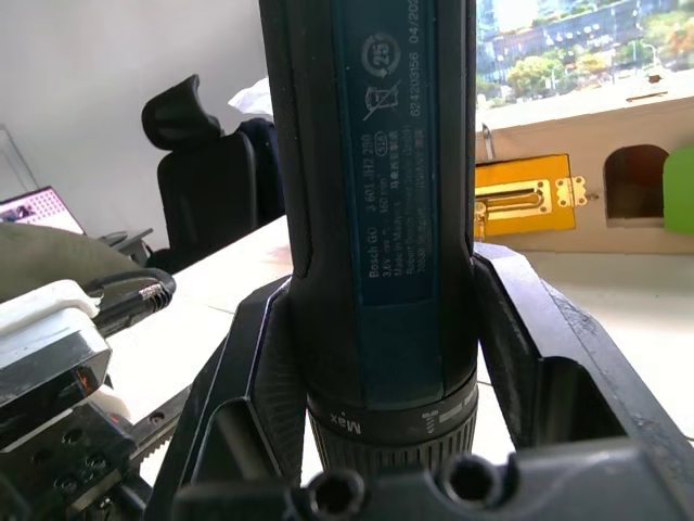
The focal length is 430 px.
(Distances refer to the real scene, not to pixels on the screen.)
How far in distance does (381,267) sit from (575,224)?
0.306 m

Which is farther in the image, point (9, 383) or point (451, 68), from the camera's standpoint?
point (9, 383)

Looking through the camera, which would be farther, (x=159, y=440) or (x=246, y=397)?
(x=159, y=440)

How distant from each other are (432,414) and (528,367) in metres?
0.027

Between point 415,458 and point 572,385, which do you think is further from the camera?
point 415,458

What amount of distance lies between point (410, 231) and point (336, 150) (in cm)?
1.7

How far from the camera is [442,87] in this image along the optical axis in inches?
2.52

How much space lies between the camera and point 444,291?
7.4cm

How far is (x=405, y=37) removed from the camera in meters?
0.061

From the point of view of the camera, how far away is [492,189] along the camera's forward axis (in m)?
0.346

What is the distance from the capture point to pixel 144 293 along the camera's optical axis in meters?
0.146

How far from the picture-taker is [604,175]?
0.986ft

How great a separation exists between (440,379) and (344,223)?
0.116 feet

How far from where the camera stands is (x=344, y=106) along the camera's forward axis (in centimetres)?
6.3

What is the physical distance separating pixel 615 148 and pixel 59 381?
0.333 metres

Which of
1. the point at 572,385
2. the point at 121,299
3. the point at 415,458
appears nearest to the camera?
the point at 572,385

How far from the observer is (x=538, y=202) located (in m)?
0.330

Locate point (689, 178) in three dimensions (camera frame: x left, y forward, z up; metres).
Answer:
(-0.227, 0.277, 0.053)

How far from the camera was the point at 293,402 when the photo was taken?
78 millimetres

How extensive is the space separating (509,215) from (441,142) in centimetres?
30.3

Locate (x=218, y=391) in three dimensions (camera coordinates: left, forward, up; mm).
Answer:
(19, 62, -19)

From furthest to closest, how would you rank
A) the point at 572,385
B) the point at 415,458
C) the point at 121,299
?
the point at 121,299 > the point at 415,458 > the point at 572,385

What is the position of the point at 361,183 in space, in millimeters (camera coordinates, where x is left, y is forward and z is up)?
(-2, 66, 12)
